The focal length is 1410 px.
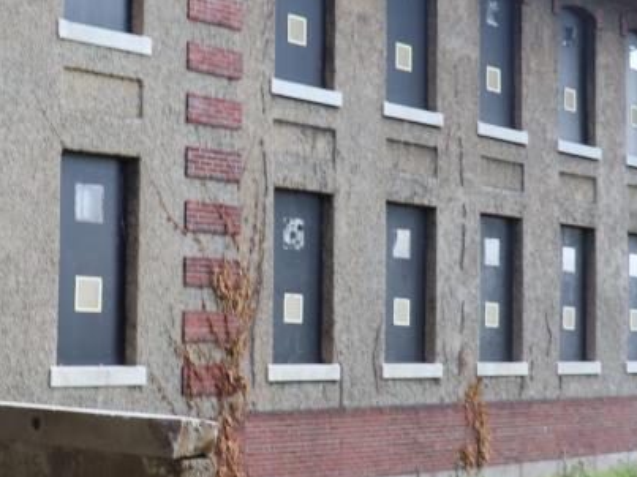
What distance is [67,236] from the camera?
13129mm

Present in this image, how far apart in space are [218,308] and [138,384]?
138 cm

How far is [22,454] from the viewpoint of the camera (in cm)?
478

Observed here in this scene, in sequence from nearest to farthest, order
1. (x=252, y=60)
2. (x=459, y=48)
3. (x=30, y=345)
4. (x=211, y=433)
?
(x=211, y=433) → (x=30, y=345) → (x=252, y=60) → (x=459, y=48)

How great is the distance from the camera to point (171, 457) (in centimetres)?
428

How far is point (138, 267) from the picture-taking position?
13.6 m

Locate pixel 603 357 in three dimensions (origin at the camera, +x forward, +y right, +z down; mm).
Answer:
(21254, 4218, 1776)

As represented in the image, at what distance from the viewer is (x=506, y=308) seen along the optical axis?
771 inches

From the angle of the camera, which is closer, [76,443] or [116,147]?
[76,443]

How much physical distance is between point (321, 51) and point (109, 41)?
377 centimetres

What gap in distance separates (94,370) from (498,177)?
797 cm

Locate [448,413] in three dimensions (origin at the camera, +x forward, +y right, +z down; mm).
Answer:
(18185, 1654, 2240)

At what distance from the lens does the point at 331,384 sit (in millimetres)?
16204

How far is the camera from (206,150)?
14.4m

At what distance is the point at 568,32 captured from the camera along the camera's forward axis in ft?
69.1

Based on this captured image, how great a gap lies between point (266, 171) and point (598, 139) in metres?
7.49

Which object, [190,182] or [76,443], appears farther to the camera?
[190,182]

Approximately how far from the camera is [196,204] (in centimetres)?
1429

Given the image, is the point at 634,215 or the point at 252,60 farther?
the point at 634,215

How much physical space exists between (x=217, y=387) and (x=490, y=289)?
5957 millimetres

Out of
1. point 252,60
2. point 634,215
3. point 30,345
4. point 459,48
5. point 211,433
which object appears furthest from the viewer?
point 634,215

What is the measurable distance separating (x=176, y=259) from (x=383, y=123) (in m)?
4.16

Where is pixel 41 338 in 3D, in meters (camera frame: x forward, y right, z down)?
(12.56, -2.50, 0.91)
